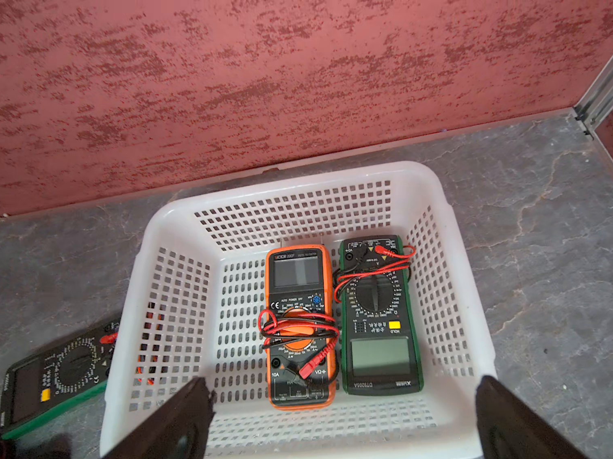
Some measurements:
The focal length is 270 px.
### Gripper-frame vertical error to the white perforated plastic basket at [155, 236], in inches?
It's 2.3 in down in the gripper's frame.

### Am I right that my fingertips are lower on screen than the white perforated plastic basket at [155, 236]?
Yes.

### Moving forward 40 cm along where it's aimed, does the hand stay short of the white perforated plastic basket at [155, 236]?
No

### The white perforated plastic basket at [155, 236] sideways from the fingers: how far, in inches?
Maybe 8.8 in to the left.

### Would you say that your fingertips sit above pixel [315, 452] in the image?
Yes.

